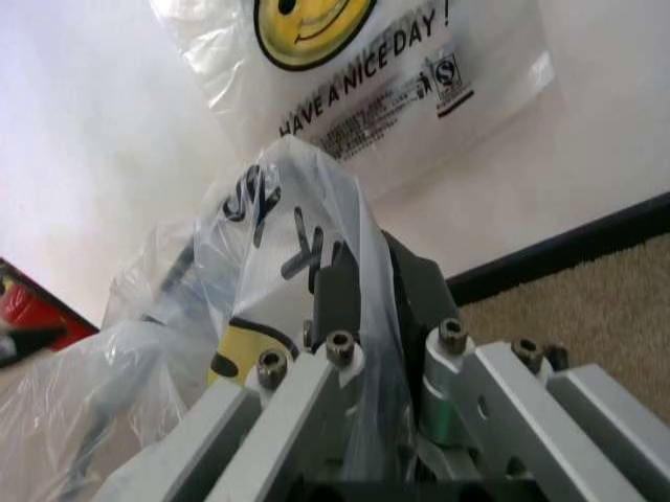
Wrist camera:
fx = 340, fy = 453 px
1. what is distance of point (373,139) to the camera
Depth: 386 mm.
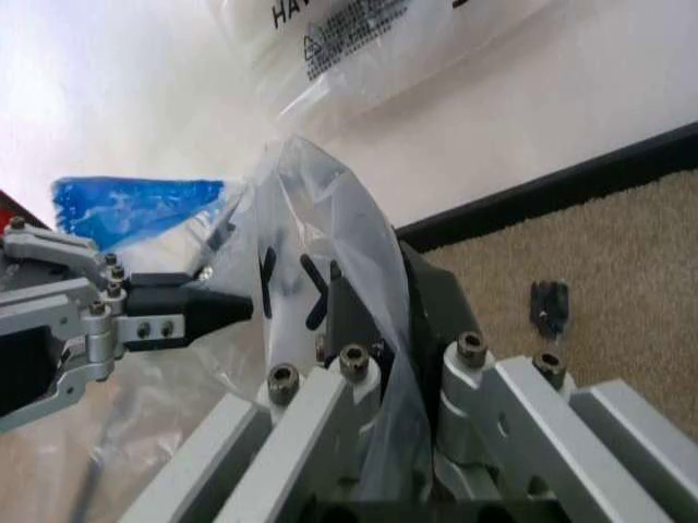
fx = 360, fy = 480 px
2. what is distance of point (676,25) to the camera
Depth: 330 mm.
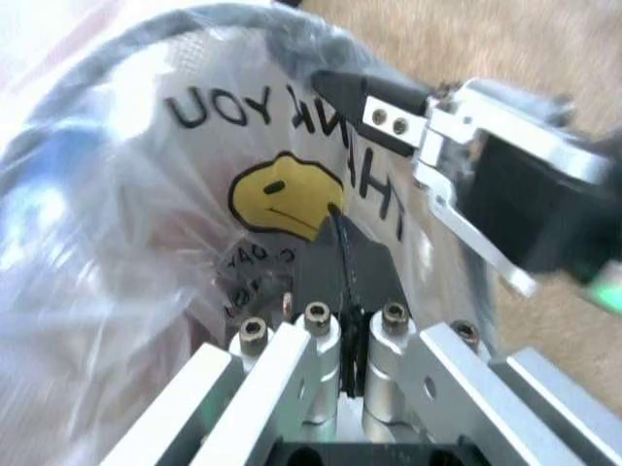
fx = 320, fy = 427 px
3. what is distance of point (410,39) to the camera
Depth: 576 mm.
